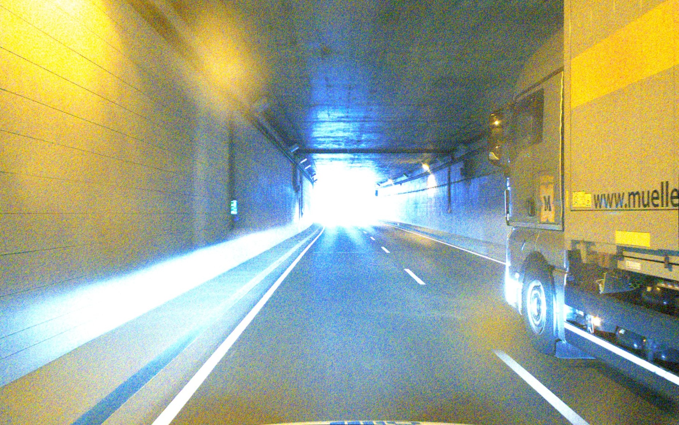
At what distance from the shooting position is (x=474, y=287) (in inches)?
456

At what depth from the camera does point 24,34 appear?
463 centimetres

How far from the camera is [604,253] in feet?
15.9

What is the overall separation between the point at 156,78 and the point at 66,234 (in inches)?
129

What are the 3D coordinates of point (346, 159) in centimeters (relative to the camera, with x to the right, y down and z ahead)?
(8, -308, 3709)

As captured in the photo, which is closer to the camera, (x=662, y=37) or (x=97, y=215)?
(x=662, y=37)

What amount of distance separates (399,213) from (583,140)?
53563mm

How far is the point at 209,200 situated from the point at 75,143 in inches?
228

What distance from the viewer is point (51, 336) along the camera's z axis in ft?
16.6

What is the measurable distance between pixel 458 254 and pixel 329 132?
789 centimetres

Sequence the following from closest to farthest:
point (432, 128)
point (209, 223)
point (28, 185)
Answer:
point (28, 185), point (209, 223), point (432, 128)

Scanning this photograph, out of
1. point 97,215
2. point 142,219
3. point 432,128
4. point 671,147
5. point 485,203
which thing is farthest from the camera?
point 485,203

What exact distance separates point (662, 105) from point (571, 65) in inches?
62.5

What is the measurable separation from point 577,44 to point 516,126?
230 centimetres

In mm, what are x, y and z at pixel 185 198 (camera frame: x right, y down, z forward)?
(-2661, -172, 9506)

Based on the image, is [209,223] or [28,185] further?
[209,223]

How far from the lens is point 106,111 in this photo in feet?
20.5

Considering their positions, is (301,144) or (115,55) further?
(301,144)

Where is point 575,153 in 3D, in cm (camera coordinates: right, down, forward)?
(214, -49, 528)

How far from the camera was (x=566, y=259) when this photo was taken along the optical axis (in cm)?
568

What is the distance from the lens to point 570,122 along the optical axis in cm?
545

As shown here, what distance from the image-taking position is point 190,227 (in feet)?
32.0

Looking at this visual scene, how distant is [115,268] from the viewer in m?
6.46
